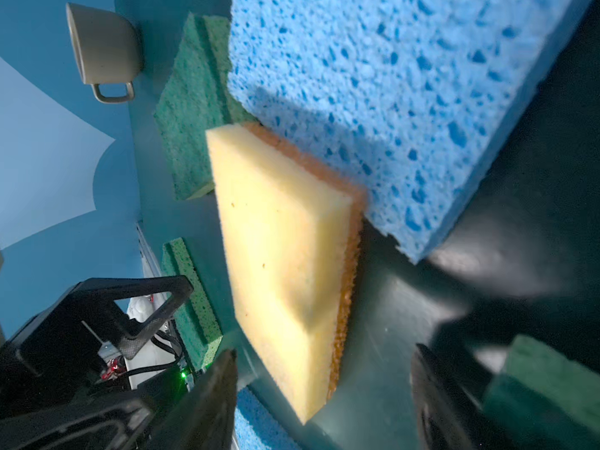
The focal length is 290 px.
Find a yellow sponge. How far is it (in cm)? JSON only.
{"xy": [287, 264], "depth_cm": 9.6}
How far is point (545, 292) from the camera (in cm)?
6.8
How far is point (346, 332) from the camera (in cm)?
12.6
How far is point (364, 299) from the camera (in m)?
0.114
